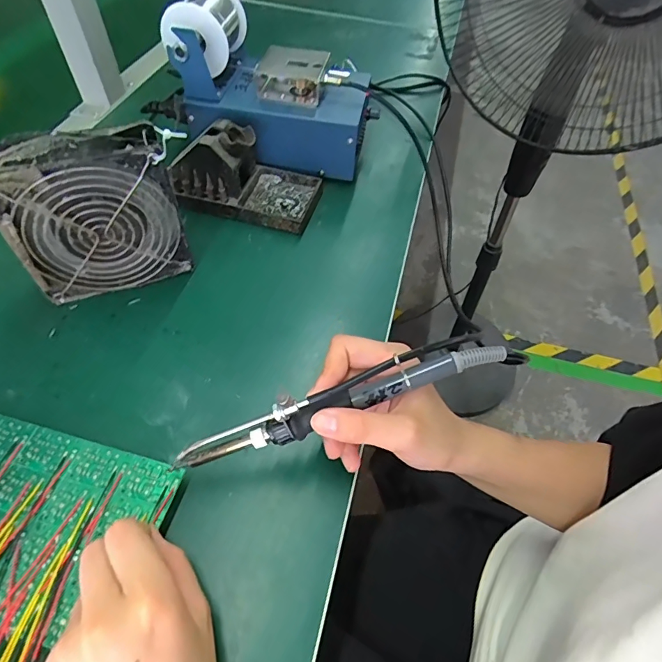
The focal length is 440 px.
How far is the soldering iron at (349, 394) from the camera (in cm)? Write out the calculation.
Edge pixels: (173, 464), (511, 349)
Physical size parallel to the image plane ≈ 20.9 cm
Size in the image = sqrt((511 - 173)^2 + (464 - 349)^2) = 357 px
Depth = focal length * physical size / size in the image = 440 * 20.9 / 357 = 25.8 cm
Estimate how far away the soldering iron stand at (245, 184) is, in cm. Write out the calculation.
Edge pixels: (176, 156), (319, 198)
Physical size parallel to the image plane ≈ 14.7 cm
Size in the image = sqrt((319 - 176)^2 + (198 - 156)^2) = 149 px
Depth = focal length * physical size / size in the image = 440 * 14.7 / 149 = 43.4 cm
